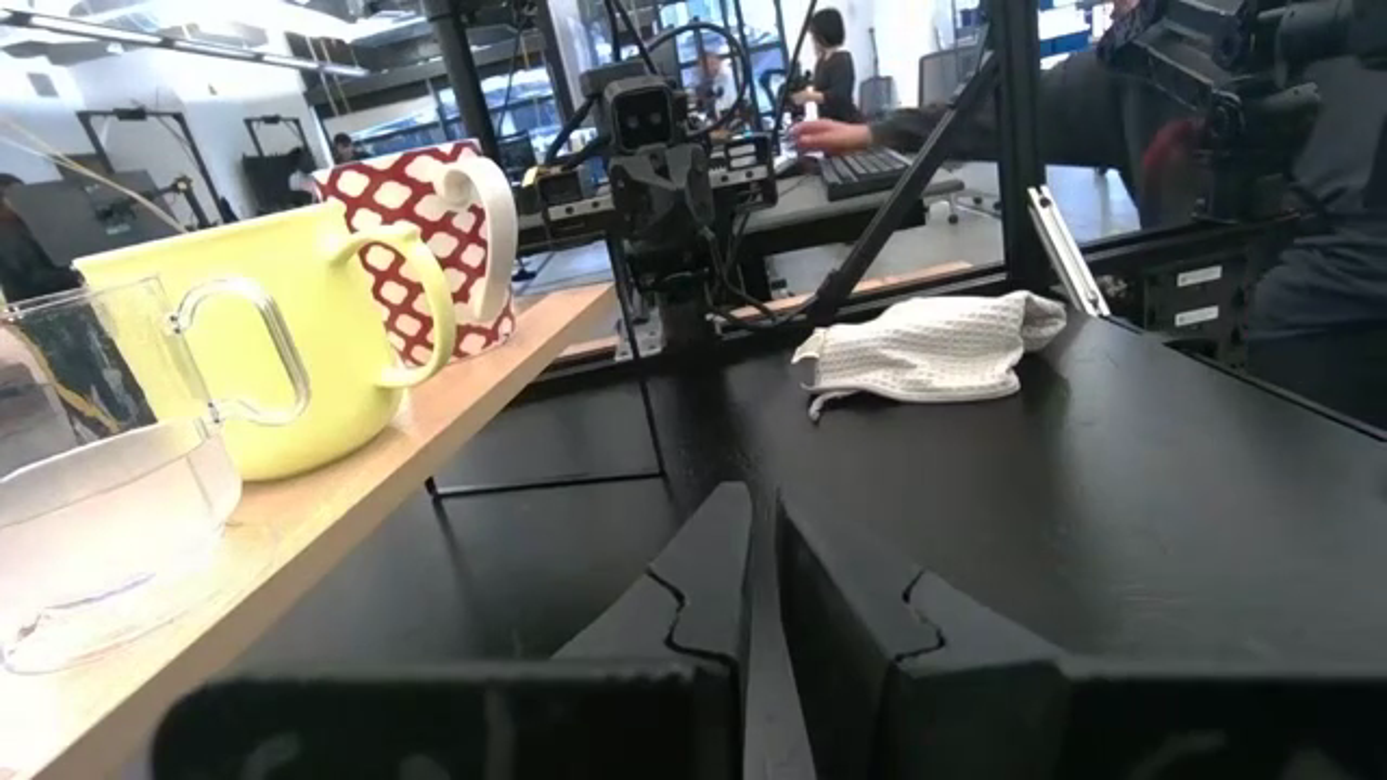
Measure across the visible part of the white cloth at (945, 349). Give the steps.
Actual span ≈ 19.2 cm
Edges: (816, 366), (1057, 335)
Span in the image = √((1057 - 816)² + (366 - 335)²) = 243 px
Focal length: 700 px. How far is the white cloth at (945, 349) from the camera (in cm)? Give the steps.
Distance from the camera = focal length × actual span / span in the image = 700 × 19.2 / 243 = 55.3 cm
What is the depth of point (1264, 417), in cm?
42.1
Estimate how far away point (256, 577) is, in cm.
19.5
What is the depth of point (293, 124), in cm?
473.2
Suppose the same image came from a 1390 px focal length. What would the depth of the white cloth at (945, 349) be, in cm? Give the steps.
Distance from the camera = focal length × actual span / span in the image = 1390 × 19.2 / 243 = 109.8 cm
